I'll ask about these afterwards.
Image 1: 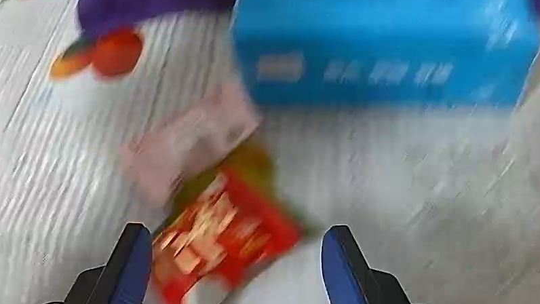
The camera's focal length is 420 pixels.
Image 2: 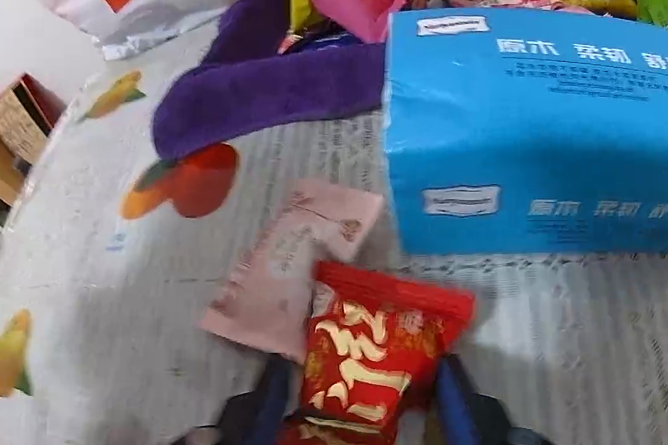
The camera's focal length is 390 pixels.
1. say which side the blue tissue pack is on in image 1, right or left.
right
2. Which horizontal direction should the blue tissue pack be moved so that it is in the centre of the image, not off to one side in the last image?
left
